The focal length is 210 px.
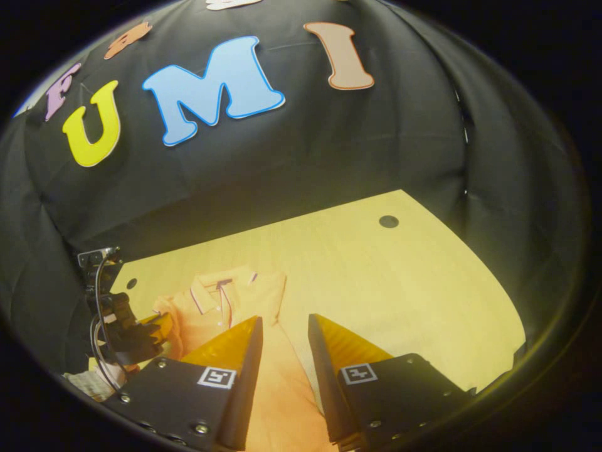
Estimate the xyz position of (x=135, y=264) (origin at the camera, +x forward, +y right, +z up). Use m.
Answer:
(0.584, -0.653, -0.171)

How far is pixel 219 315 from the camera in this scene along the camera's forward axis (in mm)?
370

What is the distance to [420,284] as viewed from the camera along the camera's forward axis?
341 millimetres

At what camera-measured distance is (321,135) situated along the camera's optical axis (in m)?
0.515

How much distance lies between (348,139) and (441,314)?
0.547 m

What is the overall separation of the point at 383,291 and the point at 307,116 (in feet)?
1.701

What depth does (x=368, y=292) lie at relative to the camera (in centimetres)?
36.2

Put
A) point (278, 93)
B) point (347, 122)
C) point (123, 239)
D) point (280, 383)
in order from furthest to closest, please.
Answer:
point (123, 239) > point (347, 122) > point (278, 93) > point (280, 383)

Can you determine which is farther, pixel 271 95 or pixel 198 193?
pixel 198 193

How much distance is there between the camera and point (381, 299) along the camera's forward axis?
340 millimetres

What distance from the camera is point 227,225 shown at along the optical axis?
2.037 ft

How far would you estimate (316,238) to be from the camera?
21.05 inches

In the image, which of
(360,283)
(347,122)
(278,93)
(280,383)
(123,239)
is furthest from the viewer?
(123,239)

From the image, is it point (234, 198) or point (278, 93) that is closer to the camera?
point (278, 93)

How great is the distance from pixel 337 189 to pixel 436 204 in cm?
44.6

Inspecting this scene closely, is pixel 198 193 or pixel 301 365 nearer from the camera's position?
pixel 301 365

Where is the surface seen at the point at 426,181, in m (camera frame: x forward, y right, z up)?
(0.629, 0.468, 0.186)

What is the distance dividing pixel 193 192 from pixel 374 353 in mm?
614

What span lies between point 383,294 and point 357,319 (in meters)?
0.077

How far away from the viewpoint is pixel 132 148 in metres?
0.416

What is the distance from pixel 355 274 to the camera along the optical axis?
0.407 metres

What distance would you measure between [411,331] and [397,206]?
0.422 metres

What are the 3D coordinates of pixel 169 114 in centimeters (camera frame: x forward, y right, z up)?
(39.6, -36.0, 36.7)
